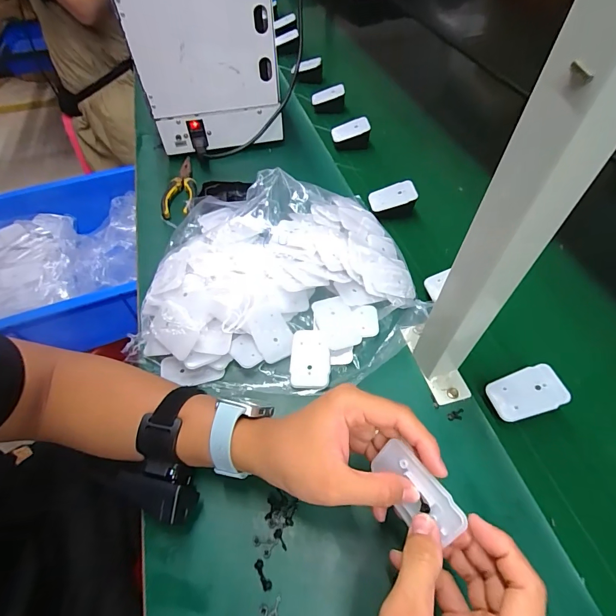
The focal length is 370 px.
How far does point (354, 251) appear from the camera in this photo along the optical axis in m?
0.460

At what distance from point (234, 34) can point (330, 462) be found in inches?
23.30

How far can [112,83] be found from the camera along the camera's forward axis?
121.1 centimetres

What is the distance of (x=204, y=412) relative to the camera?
1.034 ft

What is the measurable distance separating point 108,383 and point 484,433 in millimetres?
372

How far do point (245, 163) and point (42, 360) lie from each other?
47.9cm

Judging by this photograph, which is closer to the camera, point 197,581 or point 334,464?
point 334,464

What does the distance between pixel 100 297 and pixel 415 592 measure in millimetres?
640

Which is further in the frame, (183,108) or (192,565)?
(183,108)

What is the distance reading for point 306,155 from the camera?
69.2 cm

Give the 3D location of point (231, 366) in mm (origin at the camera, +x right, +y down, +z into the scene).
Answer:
(-87, 66, 416)

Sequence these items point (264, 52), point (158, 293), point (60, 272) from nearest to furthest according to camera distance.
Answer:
point (158, 293)
point (264, 52)
point (60, 272)

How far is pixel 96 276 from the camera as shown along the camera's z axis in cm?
69.1

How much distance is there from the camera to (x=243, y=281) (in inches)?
17.46

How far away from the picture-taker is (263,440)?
28.0 cm

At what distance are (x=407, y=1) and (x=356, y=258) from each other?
51.86 inches

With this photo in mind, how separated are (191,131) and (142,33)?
0.147 metres

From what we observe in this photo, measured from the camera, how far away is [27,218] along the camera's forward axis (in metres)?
0.840

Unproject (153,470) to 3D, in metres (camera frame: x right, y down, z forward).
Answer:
(-0.132, 0.139, 0.314)

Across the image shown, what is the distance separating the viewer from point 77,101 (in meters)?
1.257

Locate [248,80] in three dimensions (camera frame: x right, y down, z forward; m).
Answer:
(-0.097, -0.367, 0.592)

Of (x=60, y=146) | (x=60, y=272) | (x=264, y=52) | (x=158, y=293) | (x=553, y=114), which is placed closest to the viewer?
(x=553, y=114)

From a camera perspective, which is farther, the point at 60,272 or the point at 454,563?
the point at 60,272
